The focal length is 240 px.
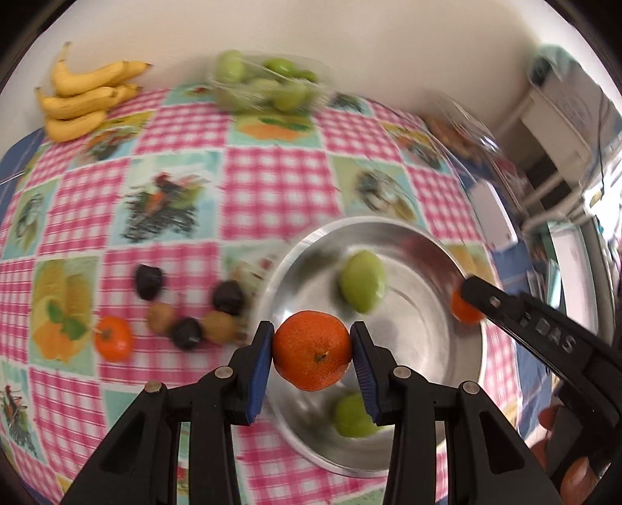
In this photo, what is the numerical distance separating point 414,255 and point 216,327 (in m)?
0.203

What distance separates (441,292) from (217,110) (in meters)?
0.381

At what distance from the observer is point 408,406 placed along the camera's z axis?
0.200 ft

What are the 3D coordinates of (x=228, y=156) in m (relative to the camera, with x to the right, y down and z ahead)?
(-0.093, -0.126, 0.241)

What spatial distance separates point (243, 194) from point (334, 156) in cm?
13.0

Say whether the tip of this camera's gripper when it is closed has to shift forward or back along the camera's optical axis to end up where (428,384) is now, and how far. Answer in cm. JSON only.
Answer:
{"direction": "back", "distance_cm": 6.1}

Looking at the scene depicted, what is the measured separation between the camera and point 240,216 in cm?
21.8

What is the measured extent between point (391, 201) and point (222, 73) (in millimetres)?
283

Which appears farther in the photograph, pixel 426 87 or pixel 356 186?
pixel 426 87

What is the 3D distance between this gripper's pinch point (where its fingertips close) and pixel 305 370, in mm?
31

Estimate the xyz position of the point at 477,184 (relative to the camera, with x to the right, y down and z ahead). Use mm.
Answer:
(290, -143, 321)

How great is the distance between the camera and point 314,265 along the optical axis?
0.206 meters

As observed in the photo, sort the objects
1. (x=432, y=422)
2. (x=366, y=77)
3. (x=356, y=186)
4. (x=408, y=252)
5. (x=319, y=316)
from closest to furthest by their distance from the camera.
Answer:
(x=432, y=422), (x=319, y=316), (x=408, y=252), (x=356, y=186), (x=366, y=77)

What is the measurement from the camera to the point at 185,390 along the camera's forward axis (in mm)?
71

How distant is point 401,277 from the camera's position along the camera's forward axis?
0.236 meters

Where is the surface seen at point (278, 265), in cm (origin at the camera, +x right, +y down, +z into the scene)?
(-2.3, -0.1, 17.5)

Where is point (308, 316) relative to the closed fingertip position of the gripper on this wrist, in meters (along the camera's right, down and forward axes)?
(-0.001, -0.010, -0.015)

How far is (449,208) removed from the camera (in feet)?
1.009

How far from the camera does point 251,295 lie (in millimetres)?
194

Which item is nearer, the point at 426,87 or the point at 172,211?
the point at 172,211

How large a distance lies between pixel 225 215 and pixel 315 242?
0.301ft

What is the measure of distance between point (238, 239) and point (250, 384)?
157mm

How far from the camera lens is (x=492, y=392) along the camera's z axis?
0.697 feet

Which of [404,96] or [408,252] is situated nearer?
[408,252]

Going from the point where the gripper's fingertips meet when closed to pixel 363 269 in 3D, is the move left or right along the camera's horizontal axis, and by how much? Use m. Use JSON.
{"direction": "right", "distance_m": 0.044}

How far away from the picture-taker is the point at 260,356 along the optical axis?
92 mm

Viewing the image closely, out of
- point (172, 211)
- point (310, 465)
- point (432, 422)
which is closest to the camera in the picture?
point (432, 422)
